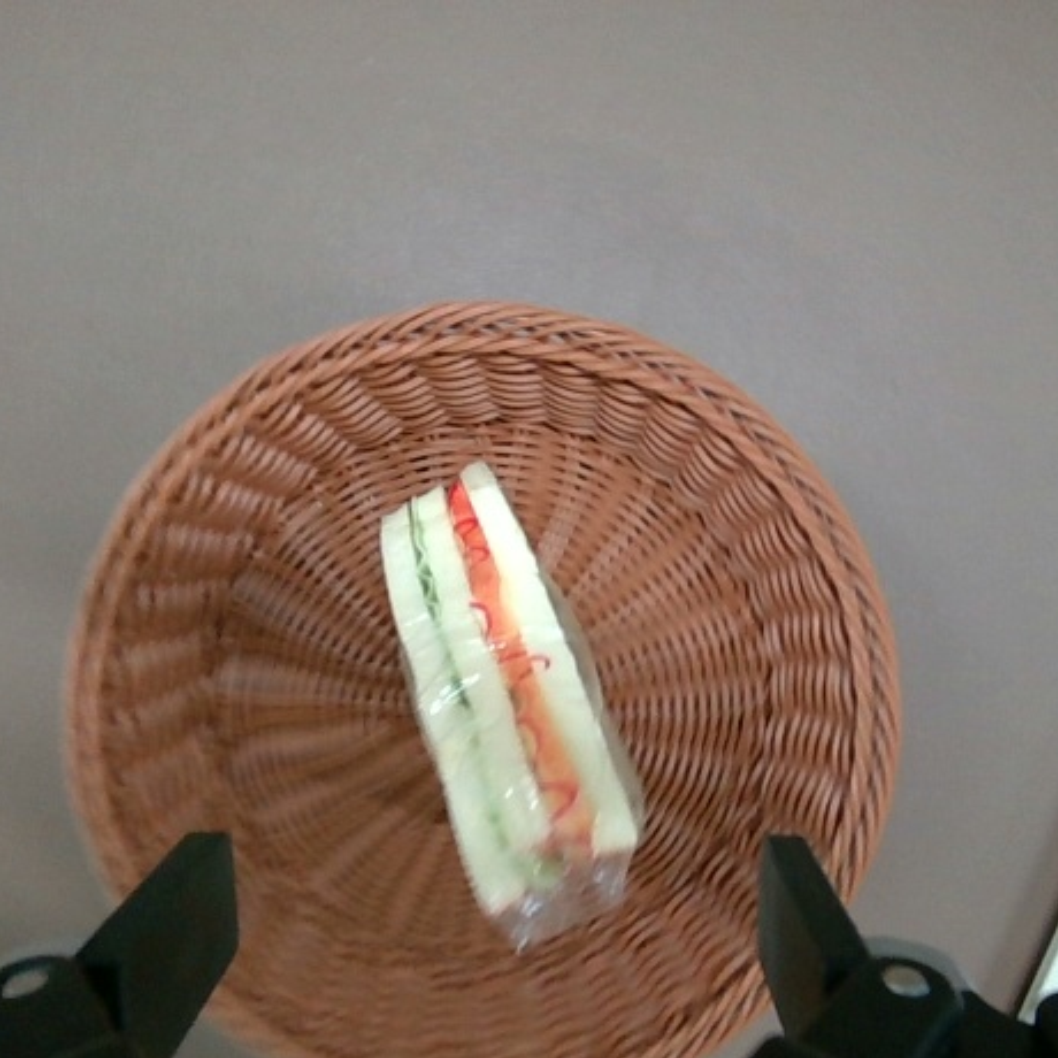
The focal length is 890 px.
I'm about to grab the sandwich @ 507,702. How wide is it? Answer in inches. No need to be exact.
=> approx. 2 in
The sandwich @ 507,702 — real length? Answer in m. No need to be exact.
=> approx. 0.15 m
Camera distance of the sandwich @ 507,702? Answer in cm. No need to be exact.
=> approx. 27 cm
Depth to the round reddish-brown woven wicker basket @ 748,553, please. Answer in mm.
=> approx. 341 mm
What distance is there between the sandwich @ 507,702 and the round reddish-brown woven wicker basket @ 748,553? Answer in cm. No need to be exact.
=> approx. 12 cm
